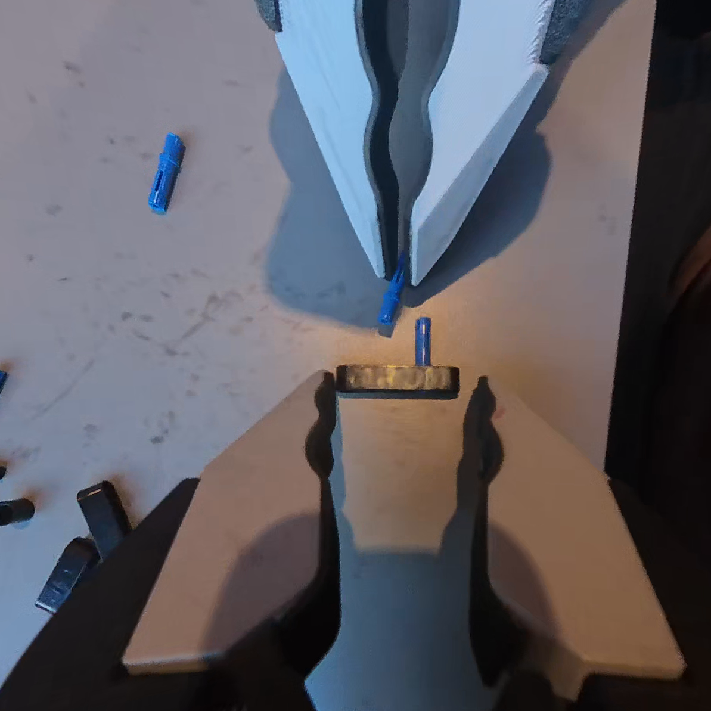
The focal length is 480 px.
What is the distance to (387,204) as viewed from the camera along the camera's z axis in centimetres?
13.8

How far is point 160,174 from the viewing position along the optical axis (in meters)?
0.17

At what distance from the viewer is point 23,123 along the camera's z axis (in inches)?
7.23

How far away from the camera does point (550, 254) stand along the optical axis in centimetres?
16.2

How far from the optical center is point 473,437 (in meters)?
0.15

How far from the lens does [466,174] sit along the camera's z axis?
0.409 feet

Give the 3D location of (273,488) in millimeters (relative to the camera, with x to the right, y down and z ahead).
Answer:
(-15, 26, 90)

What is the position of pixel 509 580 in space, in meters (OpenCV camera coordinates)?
(0.024, 0.034, 0.066)

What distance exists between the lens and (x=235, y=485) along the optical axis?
9.2 centimetres

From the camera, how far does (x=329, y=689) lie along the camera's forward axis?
0.456 ft

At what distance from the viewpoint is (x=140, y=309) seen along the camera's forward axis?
168mm

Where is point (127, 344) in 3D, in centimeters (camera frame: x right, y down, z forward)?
(-7.2, -0.1, 16.6)

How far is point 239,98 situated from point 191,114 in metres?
0.02

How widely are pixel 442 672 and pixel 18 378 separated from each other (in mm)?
164

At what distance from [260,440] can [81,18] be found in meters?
0.17
